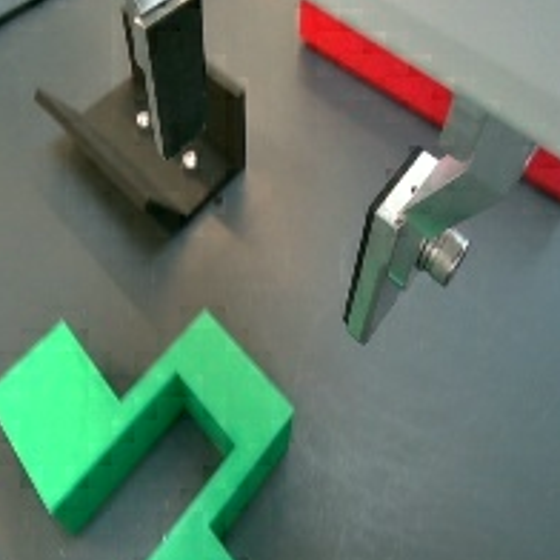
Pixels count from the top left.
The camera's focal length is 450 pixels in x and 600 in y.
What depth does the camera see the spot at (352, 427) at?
~237 millimeters
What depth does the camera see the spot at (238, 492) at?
~194 millimeters
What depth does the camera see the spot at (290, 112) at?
~355 millimeters
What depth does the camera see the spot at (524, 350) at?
~264 millimeters
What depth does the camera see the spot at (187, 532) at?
~179 millimeters
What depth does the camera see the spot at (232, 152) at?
~313 millimeters
